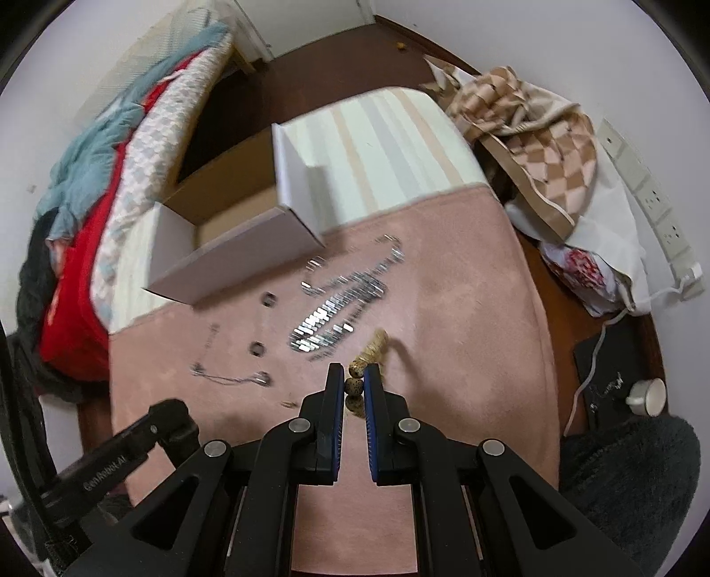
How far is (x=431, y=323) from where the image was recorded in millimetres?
200

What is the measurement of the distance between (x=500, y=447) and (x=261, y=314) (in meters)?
0.228

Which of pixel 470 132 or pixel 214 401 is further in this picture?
pixel 470 132

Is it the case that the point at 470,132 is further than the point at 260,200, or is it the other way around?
the point at 470,132

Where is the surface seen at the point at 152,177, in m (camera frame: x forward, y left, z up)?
(0.472, 0.476, 0.295)

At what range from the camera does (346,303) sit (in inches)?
8.84

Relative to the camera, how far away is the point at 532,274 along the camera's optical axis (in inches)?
22.42

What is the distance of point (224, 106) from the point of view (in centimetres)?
134.0

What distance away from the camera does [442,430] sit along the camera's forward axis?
17.6 centimetres

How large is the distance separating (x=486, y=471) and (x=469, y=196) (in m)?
0.226

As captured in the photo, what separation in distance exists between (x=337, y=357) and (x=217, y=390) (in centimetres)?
13.2

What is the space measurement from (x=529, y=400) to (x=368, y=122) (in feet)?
1.072

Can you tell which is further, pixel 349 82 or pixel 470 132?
pixel 349 82

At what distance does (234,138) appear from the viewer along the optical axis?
113.1cm

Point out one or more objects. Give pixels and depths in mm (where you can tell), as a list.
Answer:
- beaded bracelet [362, 363]
- pink cloth [466, 310]: 195 mm
- open box [231, 221]: 293 mm
- silver chain [341, 302]

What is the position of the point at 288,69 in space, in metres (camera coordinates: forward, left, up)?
(1.267, 0.421, 1.506)

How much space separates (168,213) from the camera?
0.265 metres

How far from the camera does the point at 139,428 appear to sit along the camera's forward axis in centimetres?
12.9
